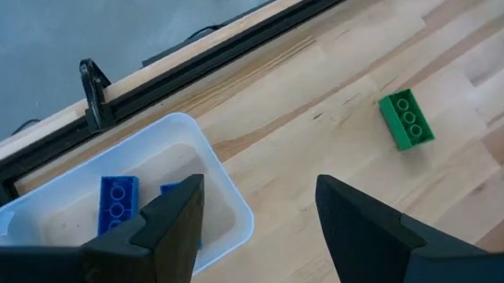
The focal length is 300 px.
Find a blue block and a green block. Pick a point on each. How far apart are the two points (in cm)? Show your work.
Blue block: pixel (119, 196), depth: about 29.4 cm
Green block: pixel (399, 106), depth: about 33.6 cm
Gap across the image: about 31.2 cm
Depth gap = 33.6 - 29.4 = 4.2 cm
Total distance = sqrt(gap across the image^2 + depth gap^2) = sqrt(31.2^2 + 4.2^2) = 31.5 cm
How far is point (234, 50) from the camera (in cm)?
34.9
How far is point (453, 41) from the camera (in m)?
0.39
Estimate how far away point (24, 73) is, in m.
1.21
